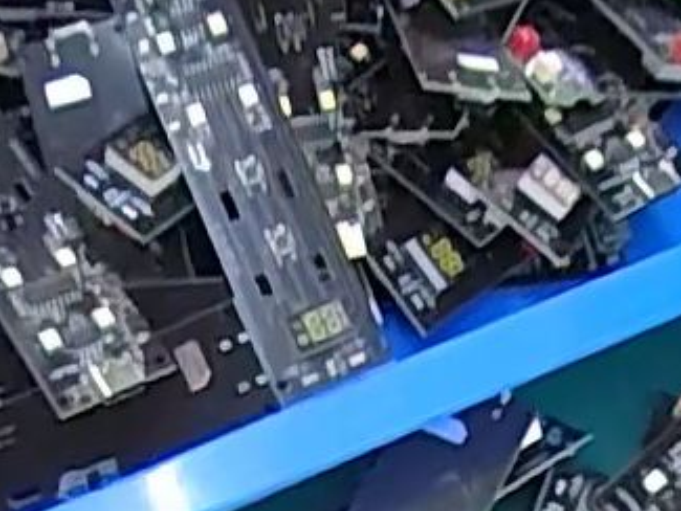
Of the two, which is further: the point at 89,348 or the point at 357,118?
the point at 357,118

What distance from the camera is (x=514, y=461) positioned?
0.831 feet

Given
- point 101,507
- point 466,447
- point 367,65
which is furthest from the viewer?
point 367,65

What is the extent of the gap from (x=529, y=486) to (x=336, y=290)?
0.054 metres

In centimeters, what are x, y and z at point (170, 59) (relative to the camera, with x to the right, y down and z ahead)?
(-3.3, -3.9, 25.4)

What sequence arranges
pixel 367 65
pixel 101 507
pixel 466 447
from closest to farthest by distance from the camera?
pixel 101 507 < pixel 466 447 < pixel 367 65

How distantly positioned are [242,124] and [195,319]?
39 millimetres

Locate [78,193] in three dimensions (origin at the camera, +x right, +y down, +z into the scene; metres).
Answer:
(-0.050, -0.012, 0.249)

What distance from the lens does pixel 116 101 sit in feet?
0.874

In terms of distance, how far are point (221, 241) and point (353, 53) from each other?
2.30 inches

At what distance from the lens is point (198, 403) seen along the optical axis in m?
0.246

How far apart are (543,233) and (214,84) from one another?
7.6cm

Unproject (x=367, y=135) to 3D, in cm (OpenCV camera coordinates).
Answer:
(0.6, -2.6, 27.4)

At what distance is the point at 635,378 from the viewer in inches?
10.28

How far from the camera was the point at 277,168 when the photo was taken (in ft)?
0.836

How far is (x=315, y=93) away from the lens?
0.878 ft

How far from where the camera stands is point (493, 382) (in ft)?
0.805

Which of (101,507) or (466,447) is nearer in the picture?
(101,507)

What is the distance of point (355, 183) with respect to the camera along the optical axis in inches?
10.61

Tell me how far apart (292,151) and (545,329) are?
2.41 inches

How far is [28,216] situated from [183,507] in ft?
0.220

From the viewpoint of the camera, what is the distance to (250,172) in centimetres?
25.2
